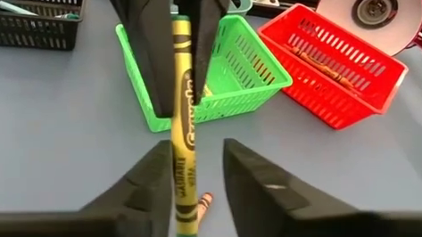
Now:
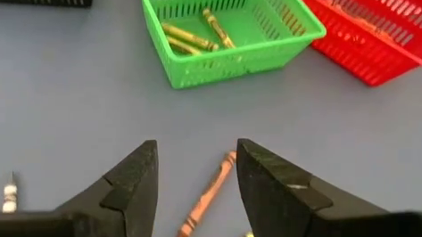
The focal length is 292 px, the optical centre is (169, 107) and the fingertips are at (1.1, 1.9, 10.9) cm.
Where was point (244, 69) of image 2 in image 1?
[219, 113]
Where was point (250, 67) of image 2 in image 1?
[224, 112]
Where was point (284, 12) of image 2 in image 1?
[255, 61]
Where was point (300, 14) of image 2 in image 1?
[269, 64]
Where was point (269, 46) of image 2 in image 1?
[242, 94]
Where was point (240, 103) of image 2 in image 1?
[215, 146]
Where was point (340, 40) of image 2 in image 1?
[306, 86]
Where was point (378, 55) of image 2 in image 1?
[339, 102]
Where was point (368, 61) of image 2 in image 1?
[331, 106]
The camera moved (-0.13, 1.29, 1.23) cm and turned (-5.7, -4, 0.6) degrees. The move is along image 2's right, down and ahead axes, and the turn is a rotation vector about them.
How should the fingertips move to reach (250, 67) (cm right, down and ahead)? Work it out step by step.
In image 1: (224, 112)
Lens distortion: small
Without the rotation = (224, 112) rotated by (5.7, 4, -0.6) degrees = (246, 82)
Disparity in y = 82 − 67 = 15 px
Pixels from centre = 82 − 107 = -25 px
Depth = (focal length × move down − pixels from centre × move ahead) ÷ disparity = (292 × 1.29 − (-25) × 1.23) ÷ 15 = (376.68 − (-30.75)) ÷ 15 = 407.43 ÷ 15 = 27.2 cm
Right of the camera = (x − centre x) × depth ÷ focal length = (250 − 169) × 27.2 ÷ 292 = 7.5 cm
Down from the camera = (y − centre y) × depth ÷ focal length = (67 − 107) × 27.2 ÷ 292 = -3.7 cm
Offset = (right, down, depth) − fingertips = (7.5, -3.7, 27.2) − (1.1, 1.9, 10.9) = (6.4, -5.6, 16.3) cm
Is that point where the fingertips would close? no
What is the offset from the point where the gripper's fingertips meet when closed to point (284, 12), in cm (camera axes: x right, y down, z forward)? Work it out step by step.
In image 1: (255, 61)
Lens distortion: small
Without the rotation = (255, 61) rotated by (5.7, 4, -0.6) degrees = (279, 28)
Disparity in y = 28 − 12 = 16 px
Pixels from centre = 28 − 107 = -79 px
Depth = (focal length × move down − pixels from centre × move ahead) ÷ disparity = (292 × 1.29 − (-79) × 1.23) ÷ 16 = (376.68 − (-97.17)) ÷ 16 = 473.85 ÷ 16 = 29.6 cm
Right of the camera = (x − centre x) × depth ÷ focal length = (284 − 169) × 29.6 ÷ 292 = 11.7 cm
Down from the camera = (y − centre y) × depth ÷ focal length = (12 − 107) × 29.6 ÷ 292 = -9.6 cm
Offset = (right, down, depth) − fingertips = (11.7, -9.6, 29.6) − (1.1, 1.9, 10.9) = (10.6, -11.5, 18.7) cm
Is that point where the fingertips would close? no
